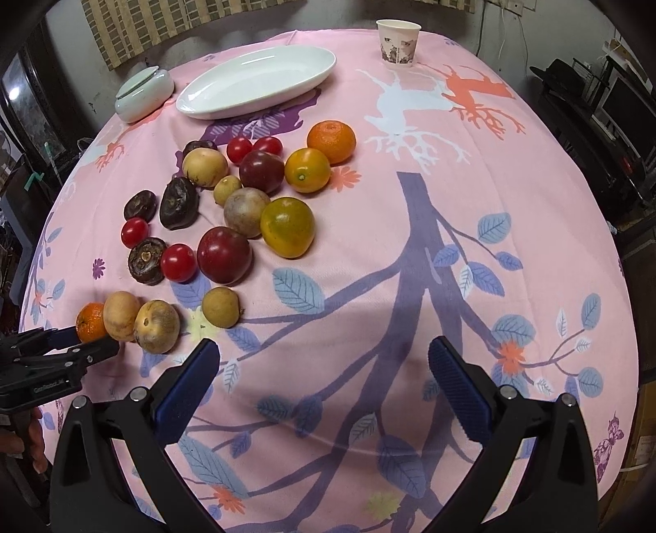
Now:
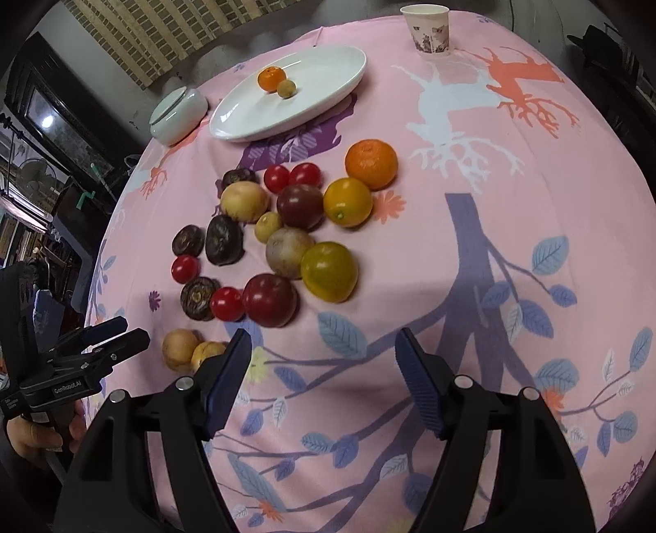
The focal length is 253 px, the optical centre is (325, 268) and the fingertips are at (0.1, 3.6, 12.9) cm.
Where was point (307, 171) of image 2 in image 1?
[270, 143]
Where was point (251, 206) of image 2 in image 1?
[213, 169]
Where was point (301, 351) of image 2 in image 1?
[254, 309]
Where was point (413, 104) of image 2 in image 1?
[372, 101]
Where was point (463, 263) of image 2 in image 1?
[413, 228]
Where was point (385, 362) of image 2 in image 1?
[344, 316]
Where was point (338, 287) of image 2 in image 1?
[297, 237]
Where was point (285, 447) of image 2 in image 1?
[239, 417]
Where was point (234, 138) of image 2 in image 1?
[200, 113]
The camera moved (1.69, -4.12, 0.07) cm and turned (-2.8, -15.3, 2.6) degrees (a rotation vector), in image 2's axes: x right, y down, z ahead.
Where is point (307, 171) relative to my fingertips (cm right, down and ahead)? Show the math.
In image 1: (270, 143)
Lens distortion: too large to triangulate
Depth ≈ 21.6 cm
Right of the camera ≈ -1.6 cm
Down from the camera ≈ -8.7 cm
Offset = (right, down, depth) - fingertips = (-1.6, -8.7, 21.6) - (0.1, 3.6, 12.9) = (-1.7, -12.3, 8.7) cm
Between the fingers? no
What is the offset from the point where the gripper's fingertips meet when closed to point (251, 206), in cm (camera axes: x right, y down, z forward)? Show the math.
In image 1: (213, 169)
Lens distortion: too large to triangulate
Depth ≈ 21.8 cm
Right of the camera ≈ -6.6 cm
Down from the camera ≈ -5.6 cm
Offset = (right, down, depth) - fingertips = (-6.6, -5.6, 21.8) - (0.1, 3.6, 12.9) = (-6.7, -9.2, 8.9) cm
Between the fingers? no
